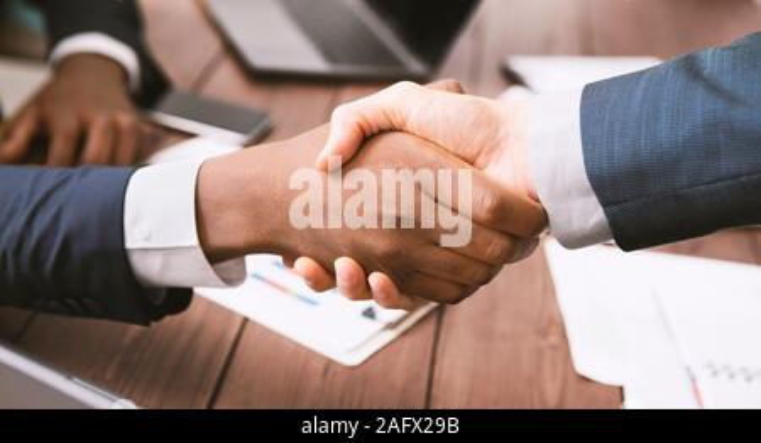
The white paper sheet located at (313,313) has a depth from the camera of 83.0 cm.
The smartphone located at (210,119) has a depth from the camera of 102.9 cm.
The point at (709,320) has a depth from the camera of 84.2 cm.
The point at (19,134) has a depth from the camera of 97.0 cm.
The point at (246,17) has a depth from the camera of 121.5 cm.
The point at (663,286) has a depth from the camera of 87.1 cm.
